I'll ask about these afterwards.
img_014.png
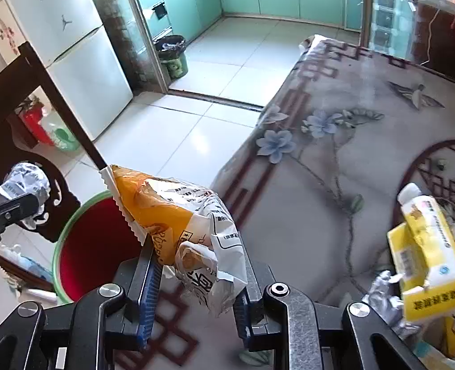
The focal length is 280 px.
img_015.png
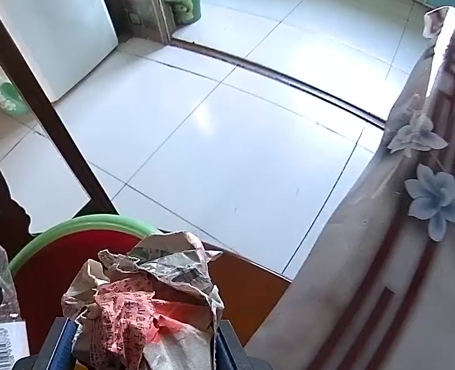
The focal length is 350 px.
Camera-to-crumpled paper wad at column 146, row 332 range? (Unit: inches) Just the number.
3.7
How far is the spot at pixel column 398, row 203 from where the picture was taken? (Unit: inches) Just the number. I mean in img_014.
12.6
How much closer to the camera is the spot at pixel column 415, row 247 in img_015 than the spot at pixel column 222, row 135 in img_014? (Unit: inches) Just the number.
49.8
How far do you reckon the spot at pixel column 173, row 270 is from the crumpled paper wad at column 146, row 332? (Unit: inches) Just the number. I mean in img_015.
1.2
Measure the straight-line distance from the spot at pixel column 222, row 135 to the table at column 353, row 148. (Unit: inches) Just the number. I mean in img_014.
45.4
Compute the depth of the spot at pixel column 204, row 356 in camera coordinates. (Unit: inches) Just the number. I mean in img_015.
3.8
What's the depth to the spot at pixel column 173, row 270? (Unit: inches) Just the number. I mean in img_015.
4.7
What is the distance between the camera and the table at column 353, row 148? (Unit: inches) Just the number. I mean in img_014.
15.0
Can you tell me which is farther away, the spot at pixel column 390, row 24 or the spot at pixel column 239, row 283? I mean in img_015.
spot at pixel column 390, row 24
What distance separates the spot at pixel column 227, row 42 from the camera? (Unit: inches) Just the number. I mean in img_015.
63.0
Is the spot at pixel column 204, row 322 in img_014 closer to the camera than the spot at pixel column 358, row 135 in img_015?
Yep.
